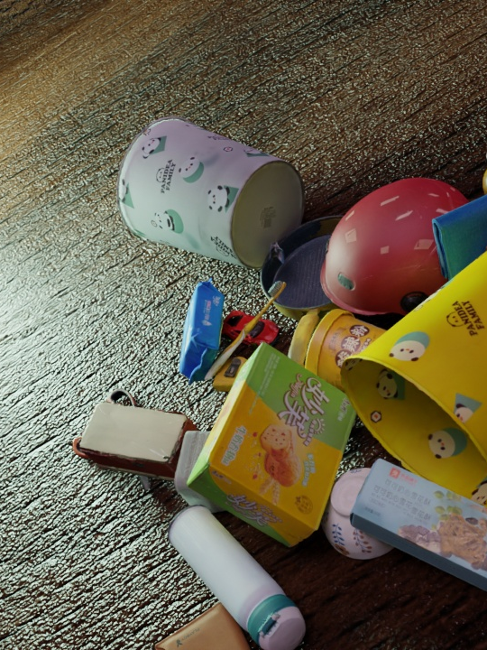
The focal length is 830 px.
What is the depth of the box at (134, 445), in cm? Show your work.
Opposite edges: (74, 440), (177, 461)
True size ≈ 15.4 cm
Size in the image = √((177 - 74)² + (461 - 440)²) = 105 px
Depth = focal length × true size / size in the image = 830 × 15.4 / 105 = 121.7 cm
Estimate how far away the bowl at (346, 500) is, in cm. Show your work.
Opposite edges: (344, 473), (368, 559)
True size ≈ 11.0 cm
Size in the image = √((368 - 344)² + (559 - 473)²) = 89 px
Depth = focal length × true size / size in the image = 830 × 11.0 / 89 = 102.6 cm
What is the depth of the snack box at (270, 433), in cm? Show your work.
Opposite edges: (314, 374), (243, 521)
True size ≈ 20.5 cm
Size in the image = √((314 - 243)² + (521 - 374)²) = 163 px
Depth = focal length × true size / size in the image = 830 × 20.5 / 163 = 104.4 cm
